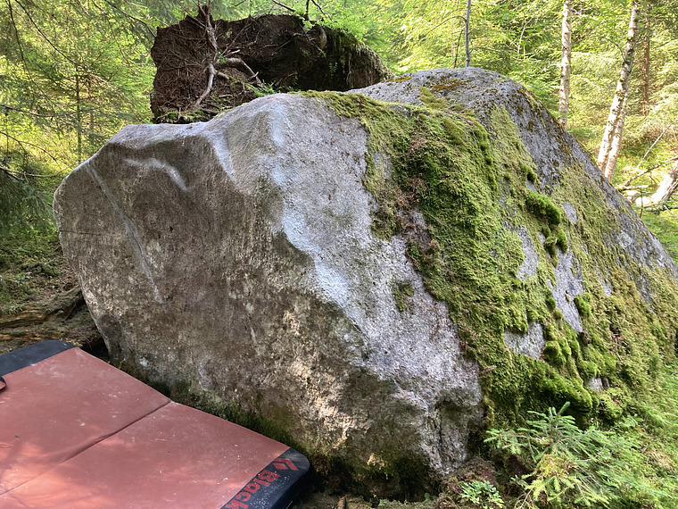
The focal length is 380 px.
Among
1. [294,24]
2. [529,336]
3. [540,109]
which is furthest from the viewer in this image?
[294,24]

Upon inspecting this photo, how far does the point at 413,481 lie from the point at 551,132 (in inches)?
143

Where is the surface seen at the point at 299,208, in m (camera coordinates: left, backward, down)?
(0.22, -2.09, -0.25)

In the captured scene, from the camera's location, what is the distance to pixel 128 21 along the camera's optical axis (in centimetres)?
554

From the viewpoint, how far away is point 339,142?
238 centimetres

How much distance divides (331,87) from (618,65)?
10116 mm

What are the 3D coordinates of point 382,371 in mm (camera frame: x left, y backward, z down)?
(-225, -1978, 606)

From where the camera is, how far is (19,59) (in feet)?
17.1

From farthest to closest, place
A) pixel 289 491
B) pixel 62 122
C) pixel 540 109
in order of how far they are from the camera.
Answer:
pixel 62 122 → pixel 540 109 → pixel 289 491

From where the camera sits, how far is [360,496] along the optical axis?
212 centimetres

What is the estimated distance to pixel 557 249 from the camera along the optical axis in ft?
10.6

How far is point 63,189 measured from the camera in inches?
125

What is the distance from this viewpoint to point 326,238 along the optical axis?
2104mm

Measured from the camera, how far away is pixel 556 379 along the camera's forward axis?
7.98ft

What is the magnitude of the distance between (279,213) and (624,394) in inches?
112

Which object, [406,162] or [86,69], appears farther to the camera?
[86,69]

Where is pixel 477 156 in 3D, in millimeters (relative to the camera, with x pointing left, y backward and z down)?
(-1055, -2889, -743)

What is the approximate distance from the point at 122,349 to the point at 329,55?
5359 mm

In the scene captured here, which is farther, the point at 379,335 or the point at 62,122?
the point at 62,122

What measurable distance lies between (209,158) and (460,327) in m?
1.86

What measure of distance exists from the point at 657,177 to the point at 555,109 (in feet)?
11.7

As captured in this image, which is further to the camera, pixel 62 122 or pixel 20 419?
pixel 62 122

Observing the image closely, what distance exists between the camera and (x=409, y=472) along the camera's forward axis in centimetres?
207
